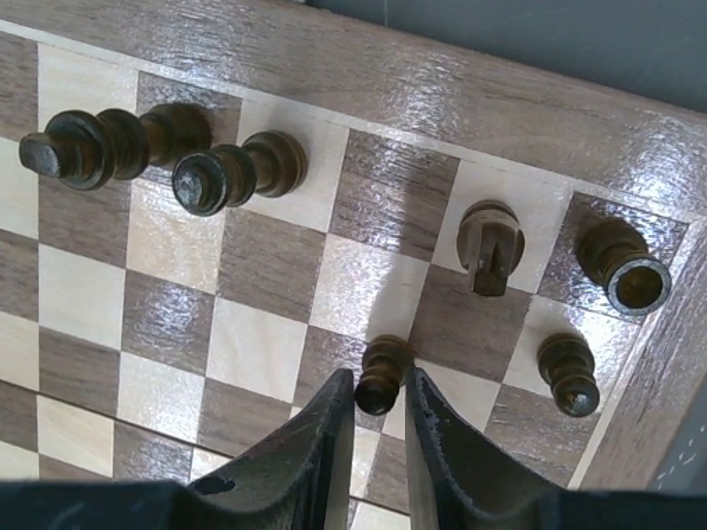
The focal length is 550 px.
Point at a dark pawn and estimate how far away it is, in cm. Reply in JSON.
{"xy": [85, 150], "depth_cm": 10.8}
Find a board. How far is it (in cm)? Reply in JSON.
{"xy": [135, 335], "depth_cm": 18.0}
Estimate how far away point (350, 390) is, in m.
0.128
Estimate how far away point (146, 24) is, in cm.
14.4
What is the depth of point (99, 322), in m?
0.180
